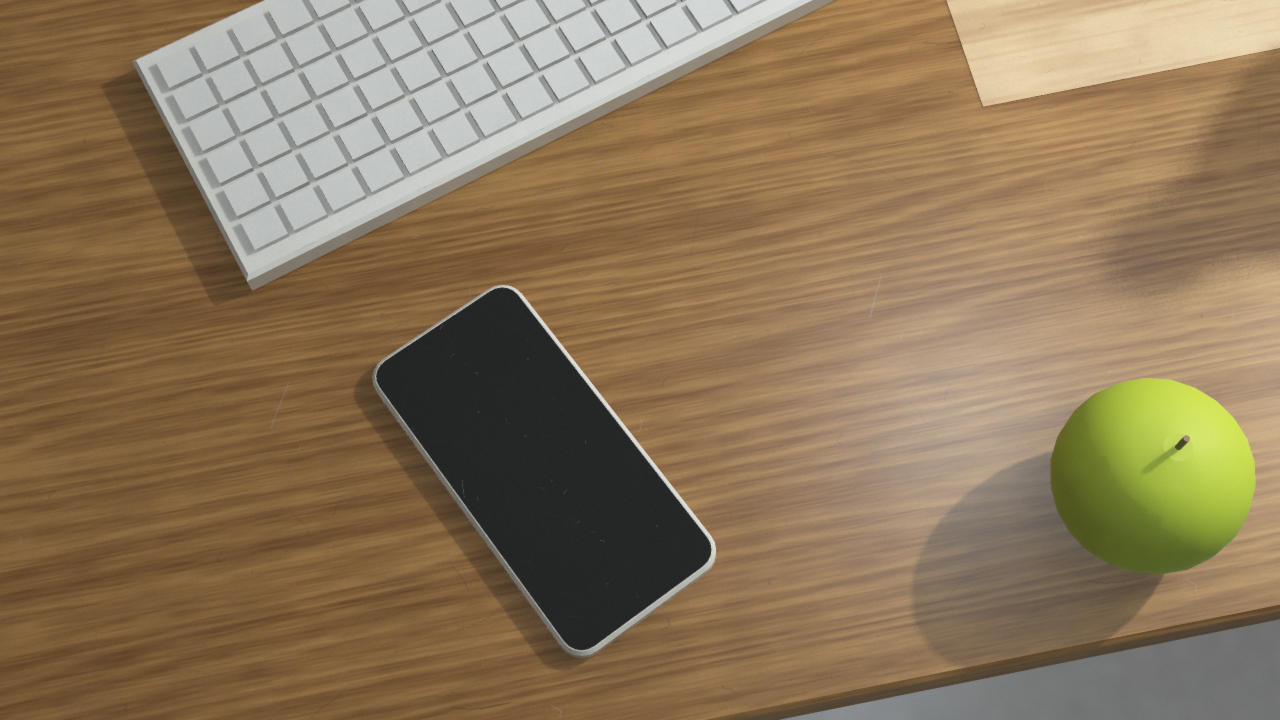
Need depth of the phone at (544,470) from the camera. 26.0 inches.
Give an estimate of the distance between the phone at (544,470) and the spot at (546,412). 1.0 inches.
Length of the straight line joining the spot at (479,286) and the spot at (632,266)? 2.7 inches.
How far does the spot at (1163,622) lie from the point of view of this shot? 25.3 inches.
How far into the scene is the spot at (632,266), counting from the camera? 27.7 inches.
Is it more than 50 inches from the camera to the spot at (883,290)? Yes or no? No.
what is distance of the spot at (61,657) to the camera 25.3 inches.
